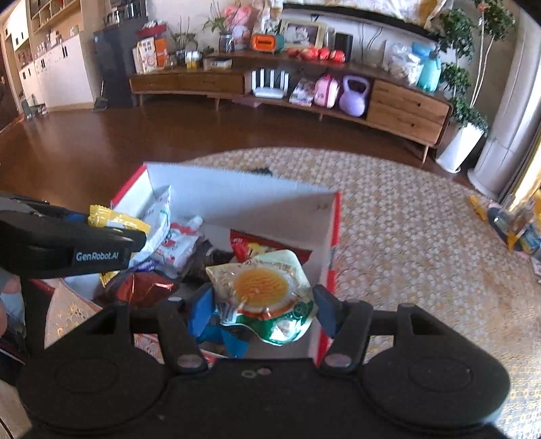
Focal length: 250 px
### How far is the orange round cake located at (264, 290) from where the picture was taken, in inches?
5.1

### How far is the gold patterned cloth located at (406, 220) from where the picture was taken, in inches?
16.3

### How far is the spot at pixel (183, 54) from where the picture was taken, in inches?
64.3

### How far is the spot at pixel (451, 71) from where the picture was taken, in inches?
40.0

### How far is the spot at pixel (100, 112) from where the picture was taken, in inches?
80.3

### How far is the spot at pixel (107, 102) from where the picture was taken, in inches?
78.9

